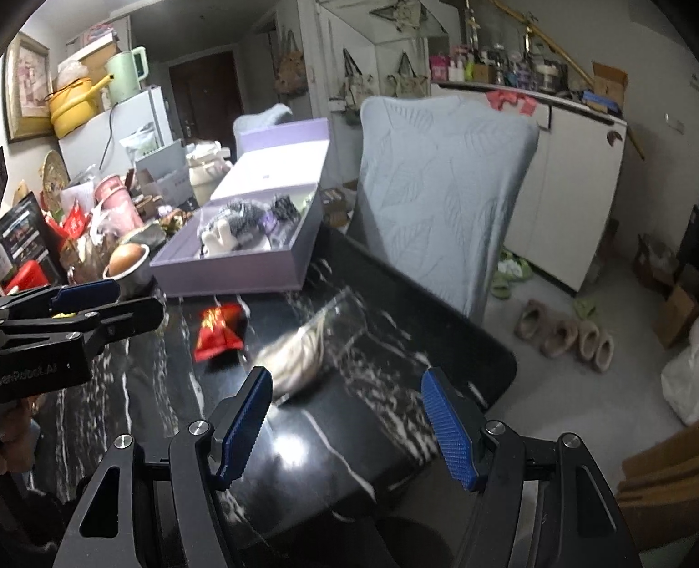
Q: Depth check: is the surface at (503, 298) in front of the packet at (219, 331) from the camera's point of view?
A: No.
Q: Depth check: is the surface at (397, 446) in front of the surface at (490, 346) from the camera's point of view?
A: Yes.
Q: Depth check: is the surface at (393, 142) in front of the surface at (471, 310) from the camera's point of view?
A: No.
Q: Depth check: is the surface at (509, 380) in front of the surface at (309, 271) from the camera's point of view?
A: Yes.
